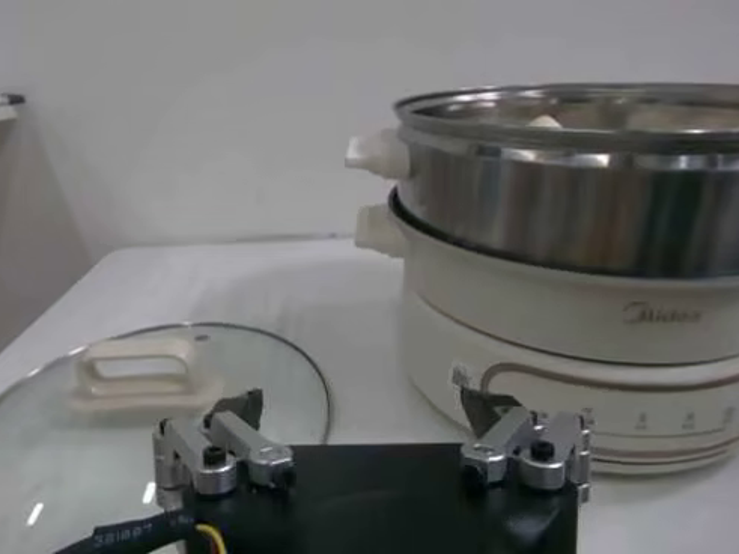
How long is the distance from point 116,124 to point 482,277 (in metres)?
0.611

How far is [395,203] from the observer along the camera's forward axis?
393 millimetres

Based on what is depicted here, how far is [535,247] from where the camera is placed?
0.284 metres

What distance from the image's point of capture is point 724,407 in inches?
12.31

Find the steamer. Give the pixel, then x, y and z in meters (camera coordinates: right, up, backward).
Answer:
[602, 196], at (0.118, 0.041, -0.261)

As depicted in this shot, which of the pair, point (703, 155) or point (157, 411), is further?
point (157, 411)

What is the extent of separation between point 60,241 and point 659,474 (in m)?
0.821

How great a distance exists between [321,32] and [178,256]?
37.1 centimetres

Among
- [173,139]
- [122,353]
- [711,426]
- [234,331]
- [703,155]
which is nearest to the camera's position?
[703,155]

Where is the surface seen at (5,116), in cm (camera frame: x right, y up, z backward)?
(-49.7, 21.9, -64.0)

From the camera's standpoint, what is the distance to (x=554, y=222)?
27.4 cm

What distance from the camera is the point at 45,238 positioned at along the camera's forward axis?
2.459ft

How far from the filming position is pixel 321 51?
66.3 centimetres

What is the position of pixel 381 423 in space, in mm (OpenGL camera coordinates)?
(9, -118, -400)

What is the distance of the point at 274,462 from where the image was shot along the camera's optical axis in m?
0.145

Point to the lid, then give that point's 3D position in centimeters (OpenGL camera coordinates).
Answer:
[32,450], at (-26.2, -13.5, -36.3)

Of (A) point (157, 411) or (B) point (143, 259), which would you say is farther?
(B) point (143, 259)

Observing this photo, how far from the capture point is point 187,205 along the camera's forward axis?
74.0cm

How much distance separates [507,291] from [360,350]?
0.724 feet
